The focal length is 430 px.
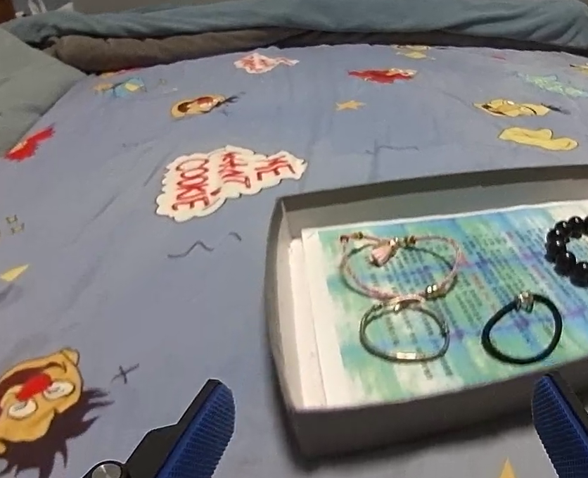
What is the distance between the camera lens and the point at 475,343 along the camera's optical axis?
0.210 metres

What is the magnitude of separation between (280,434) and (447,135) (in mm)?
407

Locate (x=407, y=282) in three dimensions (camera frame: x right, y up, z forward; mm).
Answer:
(70, -27, 262)

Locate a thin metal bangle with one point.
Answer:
(404, 335)

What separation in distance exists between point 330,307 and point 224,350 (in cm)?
6.7

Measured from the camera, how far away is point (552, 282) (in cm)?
24.1

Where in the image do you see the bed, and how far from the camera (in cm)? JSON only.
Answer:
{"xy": [118, 254], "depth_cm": 33.0}

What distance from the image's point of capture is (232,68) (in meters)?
0.885

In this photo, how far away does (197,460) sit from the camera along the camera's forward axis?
0.090 metres

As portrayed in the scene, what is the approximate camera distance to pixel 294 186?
39.7cm

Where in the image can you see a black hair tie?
(524, 330)

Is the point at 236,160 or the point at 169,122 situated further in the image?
the point at 169,122

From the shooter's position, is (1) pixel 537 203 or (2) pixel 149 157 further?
(2) pixel 149 157

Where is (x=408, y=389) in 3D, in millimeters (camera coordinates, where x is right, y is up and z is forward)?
(53, -72, 191)

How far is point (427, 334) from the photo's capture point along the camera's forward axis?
221 mm

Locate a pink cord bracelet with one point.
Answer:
(399, 265)

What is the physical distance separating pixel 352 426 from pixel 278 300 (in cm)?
9.2

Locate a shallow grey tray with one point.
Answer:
[528,375]

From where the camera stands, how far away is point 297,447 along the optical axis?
0.174 m

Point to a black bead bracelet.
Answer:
(586, 250)

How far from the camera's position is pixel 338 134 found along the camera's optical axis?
50.7 cm

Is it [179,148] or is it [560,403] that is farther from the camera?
[179,148]

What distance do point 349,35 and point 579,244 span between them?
0.999m
